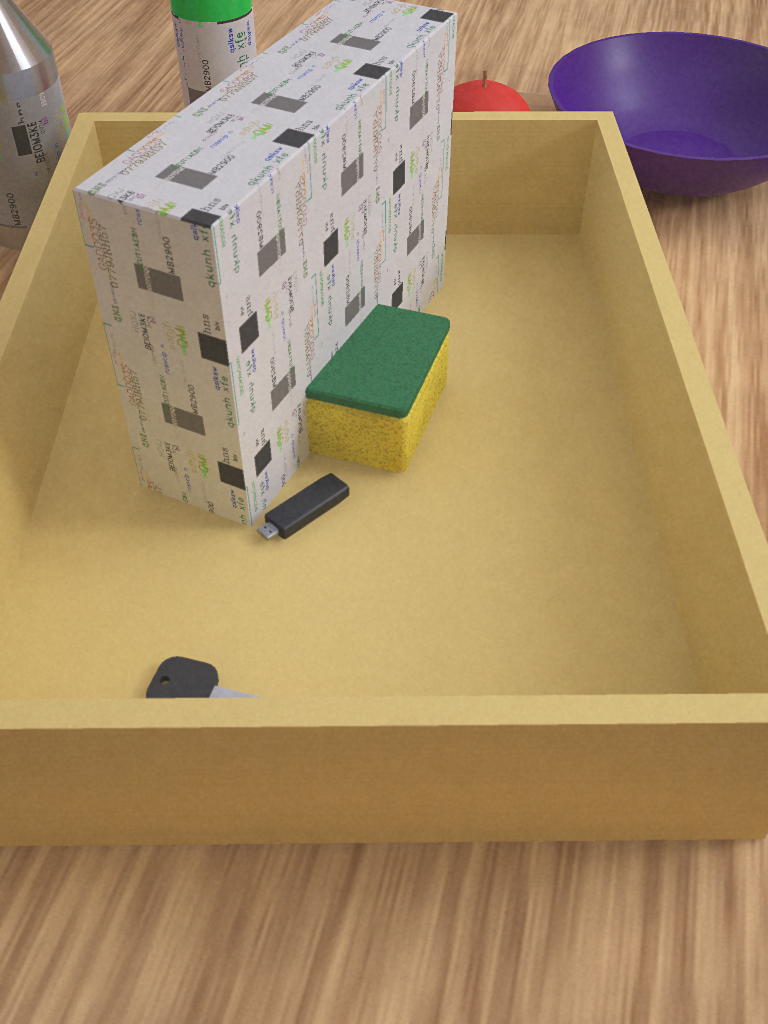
Prompt: What distance is the box at pixel (x=270, y=242) from the camera at?
Options: 81.7 centimetres | 39.6 centimetres
Response: 39.6 centimetres

Prompt: Please verify whether the lens is less than 100 centimetres from the plug at pixel (x=304, y=507).
Options: Yes | No
Response: Yes

Prompt: Please compare the bowl at pixel (x=676, y=106) and the surface at (x=455, y=175) and say which is nearer to the camera.
Options: the bowl at pixel (x=676, y=106) | the surface at (x=455, y=175)
Response: the surface at (x=455, y=175)

Prompt: depth from camera for the surface at (x=439, y=22)
Options: 21.9 centimetres | 47.8 centimetres
Response: 47.8 centimetres

Prompt: Taking 64 centimetres as the threshold, is the surface at (x=64, y=802) beyond it from the camera?
Options: Yes | No
Response: No

Prompt: I'd like to know which is nearer the camera: the surface at (x=318, y=405) or the surface at (x=554, y=127).
Options: the surface at (x=318, y=405) | the surface at (x=554, y=127)
Response: the surface at (x=318, y=405)

Prompt: need distance the surface at (x=455, y=175) to the bowl at pixel (x=676, y=106)
Options: 22.6 centimetres | 13.2 centimetres
Response: 22.6 centimetres

Prompt: distance camera the surface at (x=499, y=271)
Options: 88.6 centimetres | 60.5 centimetres | 129.7 centimetres
Response: 60.5 centimetres

